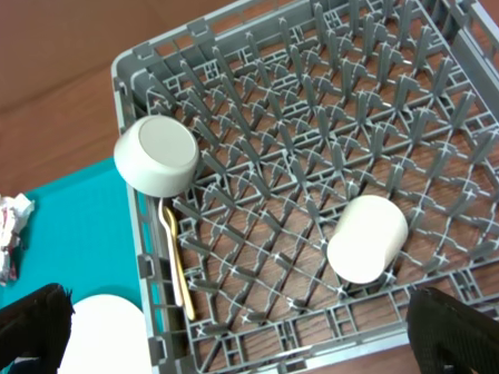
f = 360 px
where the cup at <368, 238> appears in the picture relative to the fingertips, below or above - Above
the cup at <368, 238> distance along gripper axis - 8.7 in
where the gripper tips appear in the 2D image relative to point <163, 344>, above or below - Above
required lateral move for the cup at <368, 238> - Right
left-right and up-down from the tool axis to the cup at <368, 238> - Right 4.9 in, down 5.2 in
